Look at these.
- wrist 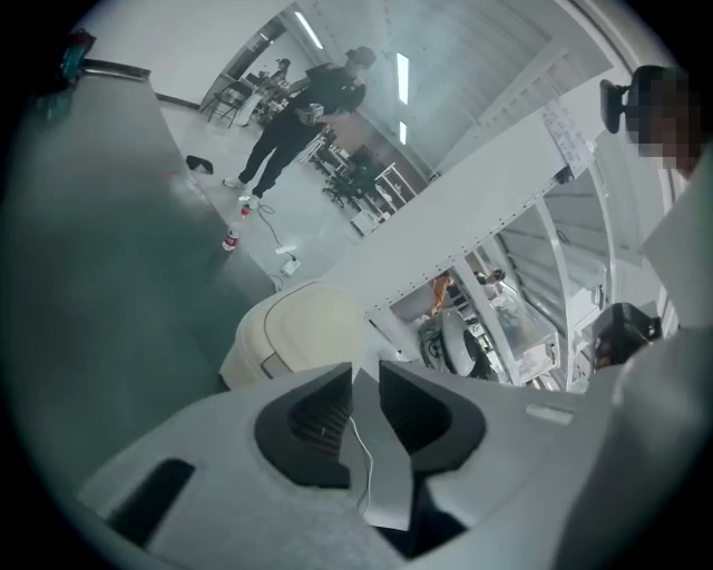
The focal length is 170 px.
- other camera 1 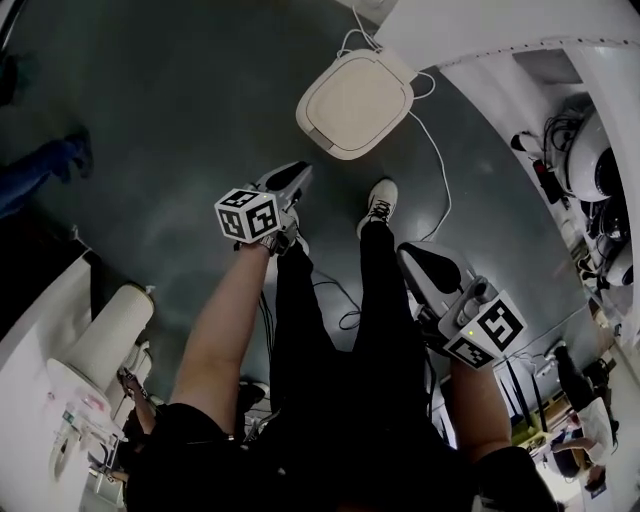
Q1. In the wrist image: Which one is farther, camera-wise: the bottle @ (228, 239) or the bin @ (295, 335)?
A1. the bottle

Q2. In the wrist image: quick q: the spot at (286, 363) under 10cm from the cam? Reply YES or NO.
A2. NO

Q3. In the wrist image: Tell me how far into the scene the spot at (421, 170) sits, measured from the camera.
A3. about 433.7cm

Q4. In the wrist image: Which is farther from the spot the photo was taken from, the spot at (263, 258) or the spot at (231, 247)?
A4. the spot at (263, 258)

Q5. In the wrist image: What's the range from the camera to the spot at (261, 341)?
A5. about 21.5cm

